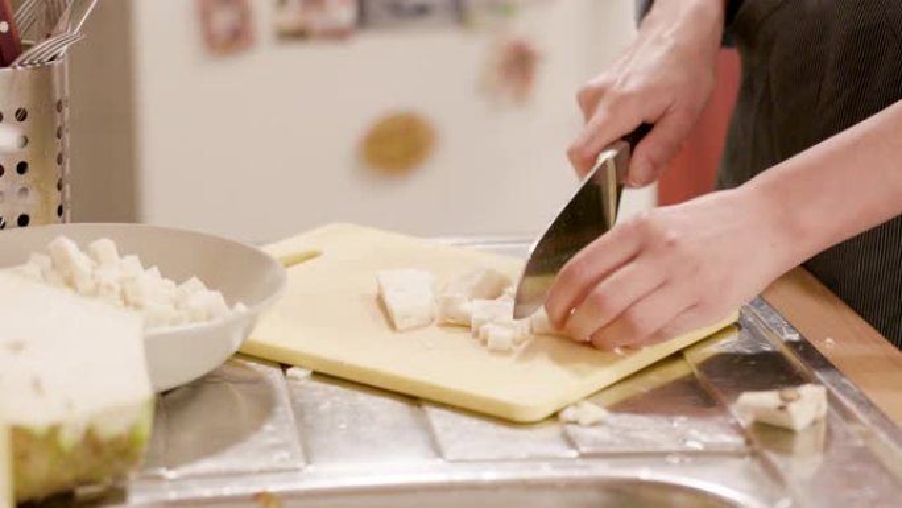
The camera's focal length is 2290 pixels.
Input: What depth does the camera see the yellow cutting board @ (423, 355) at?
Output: The distance between the camera and the yellow cutting board @ (423, 355) comes out to 1.67 metres.
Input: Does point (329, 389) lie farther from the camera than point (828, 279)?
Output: nope
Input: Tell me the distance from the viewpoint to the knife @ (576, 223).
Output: The camera depth at the knife @ (576, 223) is 1.77 metres.
